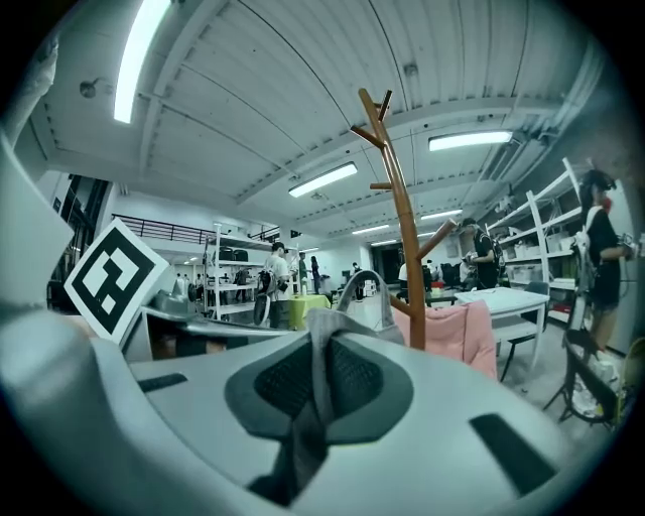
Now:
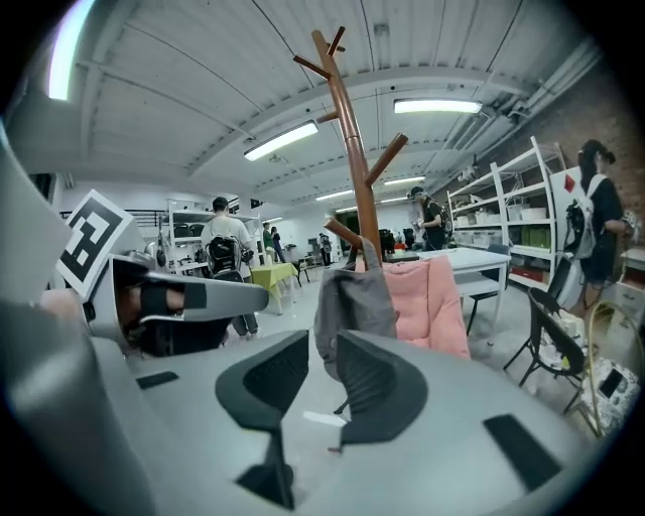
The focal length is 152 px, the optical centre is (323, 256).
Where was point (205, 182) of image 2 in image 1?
[250, 211]
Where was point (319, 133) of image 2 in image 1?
[358, 173]
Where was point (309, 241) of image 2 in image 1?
[343, 273]
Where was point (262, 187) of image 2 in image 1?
[302, 220]
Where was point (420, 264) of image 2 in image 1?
[458, 309]
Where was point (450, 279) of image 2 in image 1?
[488, 325]
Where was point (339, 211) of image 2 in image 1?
[374, 244]
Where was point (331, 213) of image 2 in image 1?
[366, 246]
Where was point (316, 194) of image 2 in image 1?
[353, 227]
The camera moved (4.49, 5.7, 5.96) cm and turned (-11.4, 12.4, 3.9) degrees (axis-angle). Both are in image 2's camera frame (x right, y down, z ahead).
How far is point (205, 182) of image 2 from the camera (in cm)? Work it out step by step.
Same point in image 1: (250, 211)
Lens distortion: too large to triangulate
Depth ~ 243.9 cm
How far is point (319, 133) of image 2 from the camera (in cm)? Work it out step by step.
Same point in image 1: (358, 173)
Lens distortion: too large to triangulate
Depth ~ 205.8 cm
